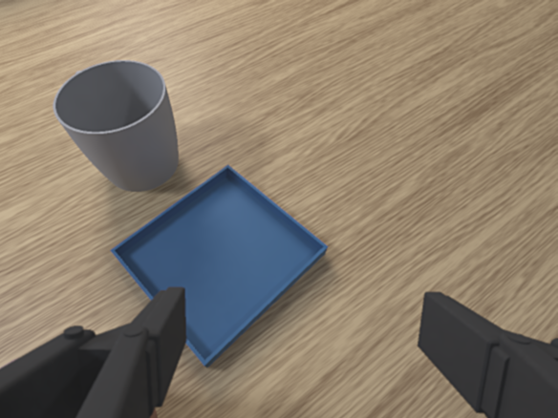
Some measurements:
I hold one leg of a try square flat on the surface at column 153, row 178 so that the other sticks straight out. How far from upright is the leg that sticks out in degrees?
~80°
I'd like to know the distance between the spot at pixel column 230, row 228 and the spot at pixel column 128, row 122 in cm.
~16 centimetres
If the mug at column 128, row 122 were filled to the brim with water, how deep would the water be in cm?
~8 centimetres
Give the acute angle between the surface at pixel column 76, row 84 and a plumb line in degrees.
~0°
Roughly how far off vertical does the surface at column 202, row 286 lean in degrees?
~90°
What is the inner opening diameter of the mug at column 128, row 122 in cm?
~9 centimetres
